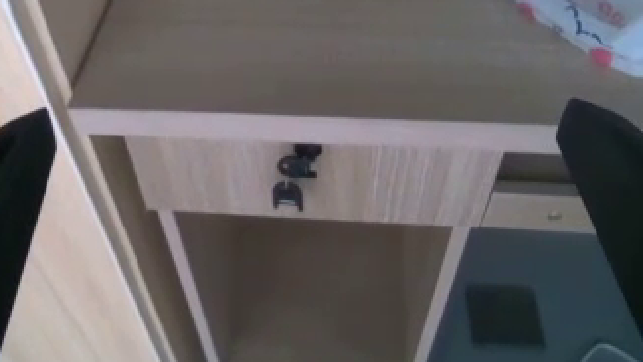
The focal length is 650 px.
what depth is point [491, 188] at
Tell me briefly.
Close to 54.9 cm.
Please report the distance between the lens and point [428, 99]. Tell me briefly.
Roughly 47.6 cm from the viewpoint.
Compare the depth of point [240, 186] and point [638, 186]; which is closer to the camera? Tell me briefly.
The closer one is point [638, 186].
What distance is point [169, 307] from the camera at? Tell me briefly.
I'd say 77.6 cm.
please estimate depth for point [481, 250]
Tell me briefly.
I'd estimate 120.2 cm.
